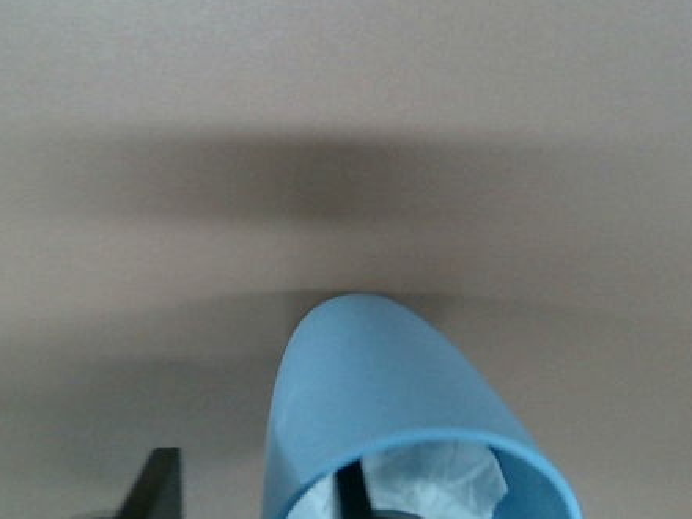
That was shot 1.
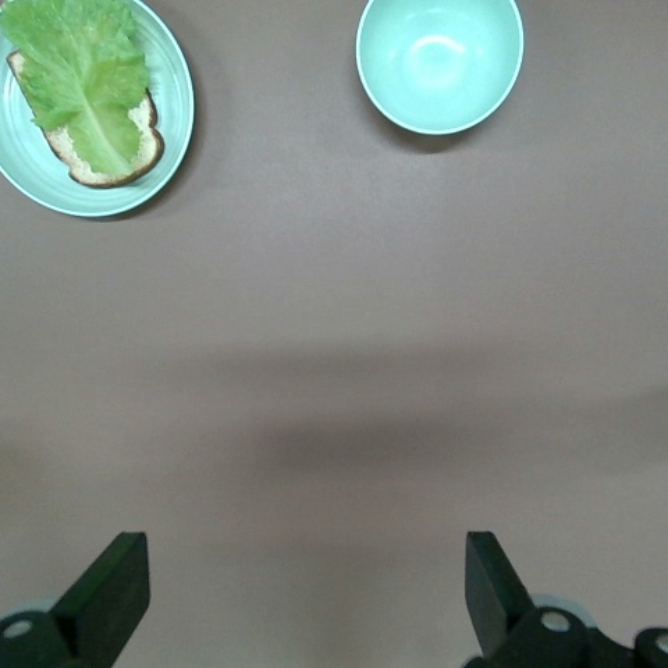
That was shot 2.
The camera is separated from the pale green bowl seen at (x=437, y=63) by 47.5 cm.
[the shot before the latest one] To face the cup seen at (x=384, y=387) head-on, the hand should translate 3.3 cm to the right and 2.9 cm up.
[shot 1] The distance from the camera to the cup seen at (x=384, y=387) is 15.4 cm.
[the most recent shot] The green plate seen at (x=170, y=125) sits 44.2 cm from the gripper's fingertips.
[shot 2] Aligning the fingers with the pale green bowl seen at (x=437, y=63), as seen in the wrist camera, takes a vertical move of 27.9 cm up.
